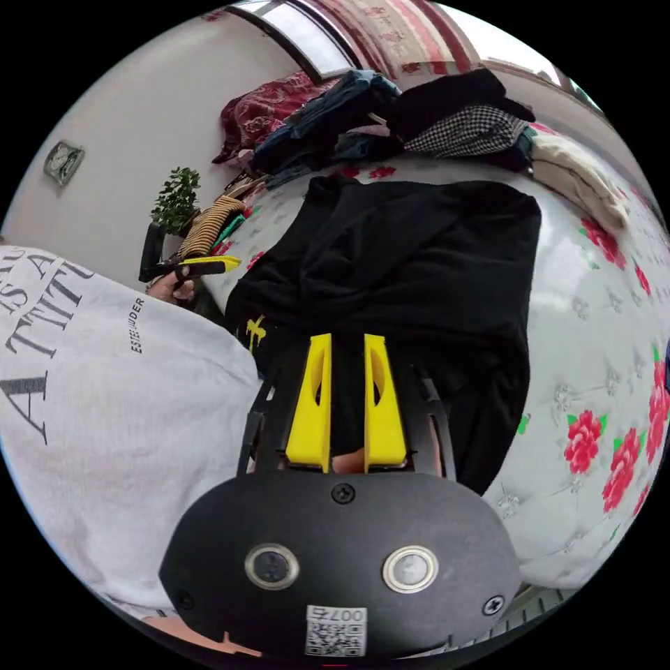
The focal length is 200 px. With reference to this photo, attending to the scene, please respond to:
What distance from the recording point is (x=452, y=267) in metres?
0.219

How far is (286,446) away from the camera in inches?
2.47

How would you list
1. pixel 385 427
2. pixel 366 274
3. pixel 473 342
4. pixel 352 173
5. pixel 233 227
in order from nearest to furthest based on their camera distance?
pixel 385 427 < pixel 473 342 < pixel 366 274 < pixel 352 173 < pixel 233 227

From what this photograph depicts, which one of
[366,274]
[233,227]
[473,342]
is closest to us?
[473,342]

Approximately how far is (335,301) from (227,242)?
2.569 feet

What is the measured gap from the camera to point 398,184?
1.056 feet

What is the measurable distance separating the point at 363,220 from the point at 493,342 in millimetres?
247

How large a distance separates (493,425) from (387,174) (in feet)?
2.100

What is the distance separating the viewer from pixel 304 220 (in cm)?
45.6

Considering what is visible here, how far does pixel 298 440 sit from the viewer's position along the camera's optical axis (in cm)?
6.4

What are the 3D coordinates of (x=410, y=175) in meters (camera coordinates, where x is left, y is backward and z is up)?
(-0.205, -0.402, 0.458)

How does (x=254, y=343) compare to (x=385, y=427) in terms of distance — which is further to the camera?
(x=254, y=343)

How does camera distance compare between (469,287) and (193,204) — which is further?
(193,204)

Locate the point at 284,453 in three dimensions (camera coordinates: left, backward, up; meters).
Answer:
(0.018, -0.061, -0.039)

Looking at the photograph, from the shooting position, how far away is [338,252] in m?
0.271

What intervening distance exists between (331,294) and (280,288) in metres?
0.163

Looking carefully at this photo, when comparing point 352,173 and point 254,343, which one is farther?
point 352,173

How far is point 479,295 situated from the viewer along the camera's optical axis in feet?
0.632

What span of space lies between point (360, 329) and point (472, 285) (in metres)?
0.155

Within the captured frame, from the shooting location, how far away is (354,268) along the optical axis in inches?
10.25

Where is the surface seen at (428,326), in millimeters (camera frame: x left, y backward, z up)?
(-107, -213, 18)

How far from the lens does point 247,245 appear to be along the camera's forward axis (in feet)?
2.020

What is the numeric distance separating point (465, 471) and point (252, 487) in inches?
9.06
